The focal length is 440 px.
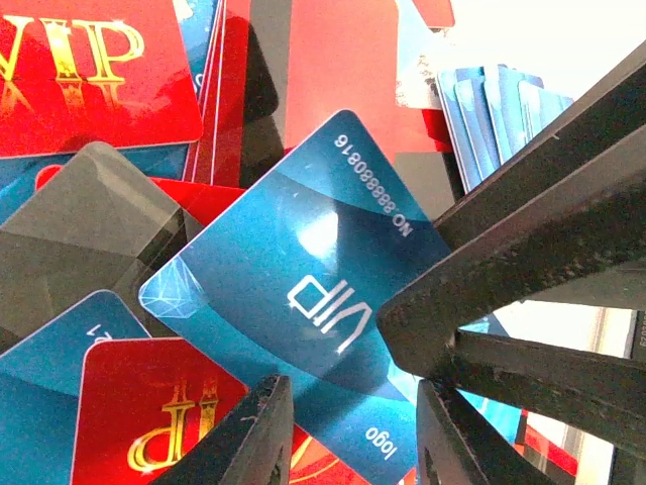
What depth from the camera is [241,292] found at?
8.7cm

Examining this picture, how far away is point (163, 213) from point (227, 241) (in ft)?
0.047

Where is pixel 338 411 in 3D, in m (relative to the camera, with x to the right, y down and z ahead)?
(0.004, 0.039, 0.101)

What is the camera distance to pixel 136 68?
88 mm

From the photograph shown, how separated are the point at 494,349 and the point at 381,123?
0.073 metres

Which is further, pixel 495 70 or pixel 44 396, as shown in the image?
pixel 495 70

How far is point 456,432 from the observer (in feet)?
0.212

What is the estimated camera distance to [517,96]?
6.85 inches

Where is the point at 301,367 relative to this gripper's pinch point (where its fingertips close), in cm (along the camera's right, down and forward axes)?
(-1.2, -0.7, 0.1)

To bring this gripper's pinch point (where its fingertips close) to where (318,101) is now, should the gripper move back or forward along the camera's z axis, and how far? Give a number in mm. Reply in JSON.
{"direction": "forward", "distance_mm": 18}

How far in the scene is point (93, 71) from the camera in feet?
0.273

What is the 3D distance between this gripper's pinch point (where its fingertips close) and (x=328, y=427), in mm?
12

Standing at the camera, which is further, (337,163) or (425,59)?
(425,59)

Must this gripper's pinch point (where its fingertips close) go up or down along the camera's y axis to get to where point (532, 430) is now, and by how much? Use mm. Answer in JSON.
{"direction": "down", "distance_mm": 38}

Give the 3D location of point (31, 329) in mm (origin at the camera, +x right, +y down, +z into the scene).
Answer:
(-48, 14, 74)

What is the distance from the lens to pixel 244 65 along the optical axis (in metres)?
0.101

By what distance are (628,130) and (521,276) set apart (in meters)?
0.044

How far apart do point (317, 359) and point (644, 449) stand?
2.38 inches

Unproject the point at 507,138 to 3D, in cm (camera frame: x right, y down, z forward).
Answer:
(7.2, -4.0, 16.6)

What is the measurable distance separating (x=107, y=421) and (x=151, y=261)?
29 millimetres

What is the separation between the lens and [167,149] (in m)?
0.090

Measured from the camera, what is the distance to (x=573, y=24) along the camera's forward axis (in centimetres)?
21.4

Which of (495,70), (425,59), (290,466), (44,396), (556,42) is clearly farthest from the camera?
(556,42)

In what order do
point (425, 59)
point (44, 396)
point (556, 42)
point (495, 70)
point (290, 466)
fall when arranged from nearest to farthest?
point (44, 396)
point (290, 466)
point (425, 59)
point (495, 70)
point (556, 42)

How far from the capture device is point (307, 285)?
91 mm

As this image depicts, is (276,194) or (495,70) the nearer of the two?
(276,194)
